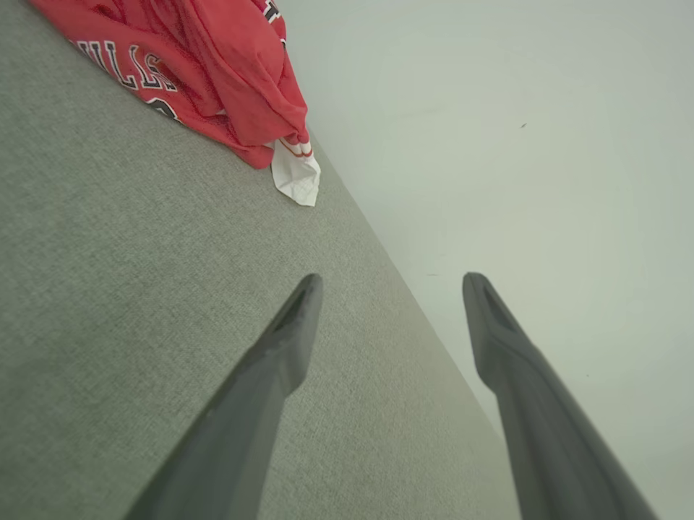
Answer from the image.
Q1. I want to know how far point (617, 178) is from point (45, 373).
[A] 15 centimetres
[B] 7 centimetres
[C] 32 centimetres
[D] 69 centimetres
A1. D

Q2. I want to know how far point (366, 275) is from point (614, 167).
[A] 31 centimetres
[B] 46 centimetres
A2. B

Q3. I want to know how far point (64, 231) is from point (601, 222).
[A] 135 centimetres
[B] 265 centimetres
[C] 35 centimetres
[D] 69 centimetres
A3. D

